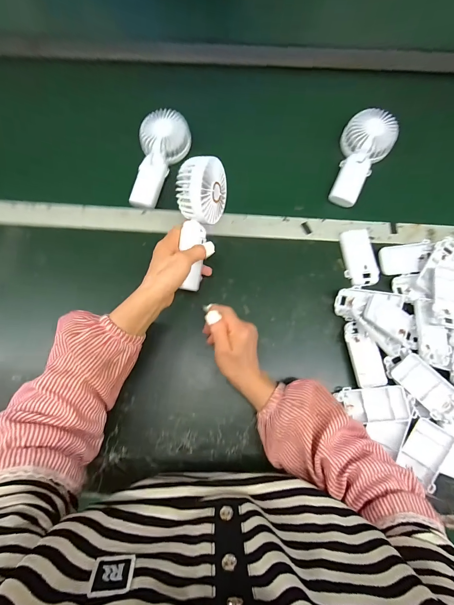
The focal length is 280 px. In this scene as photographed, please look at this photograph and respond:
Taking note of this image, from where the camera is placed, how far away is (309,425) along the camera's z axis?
0.327 meters

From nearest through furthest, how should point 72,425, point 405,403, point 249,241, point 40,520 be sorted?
1. point 40,520
2. point 72,425
3. point 405,403
4. point 249,241

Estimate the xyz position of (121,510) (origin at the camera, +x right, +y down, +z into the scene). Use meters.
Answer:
(-0.094, 0.184, 0.249)

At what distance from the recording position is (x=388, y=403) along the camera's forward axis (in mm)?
383

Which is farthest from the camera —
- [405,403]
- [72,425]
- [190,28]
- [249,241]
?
[190,28]

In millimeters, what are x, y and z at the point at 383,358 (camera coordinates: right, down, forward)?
(228, 81, 410)

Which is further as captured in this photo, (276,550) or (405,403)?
(405,403)

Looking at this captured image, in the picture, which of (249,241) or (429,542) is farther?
(249,241)

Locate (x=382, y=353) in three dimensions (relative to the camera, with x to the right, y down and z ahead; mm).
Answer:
(226, 74, 408)

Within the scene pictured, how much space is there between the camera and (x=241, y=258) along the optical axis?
45.9cm

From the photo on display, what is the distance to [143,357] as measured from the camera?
42.3 cm

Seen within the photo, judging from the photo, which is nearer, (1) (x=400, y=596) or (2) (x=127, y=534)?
(1) (x=400, y=596)

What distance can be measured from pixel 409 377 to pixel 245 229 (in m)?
0.327

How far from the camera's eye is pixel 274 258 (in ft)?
1.521

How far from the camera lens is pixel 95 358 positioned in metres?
0.311

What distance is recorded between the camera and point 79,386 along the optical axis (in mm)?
307

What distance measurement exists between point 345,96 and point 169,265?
2.706 feet

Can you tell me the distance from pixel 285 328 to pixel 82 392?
0.284 meters

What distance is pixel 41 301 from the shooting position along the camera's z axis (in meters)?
0.453

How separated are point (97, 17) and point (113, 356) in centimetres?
127.6

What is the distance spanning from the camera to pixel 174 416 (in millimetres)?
403

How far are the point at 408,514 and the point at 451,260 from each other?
363 millimetres

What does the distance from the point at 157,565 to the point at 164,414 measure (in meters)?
0.203
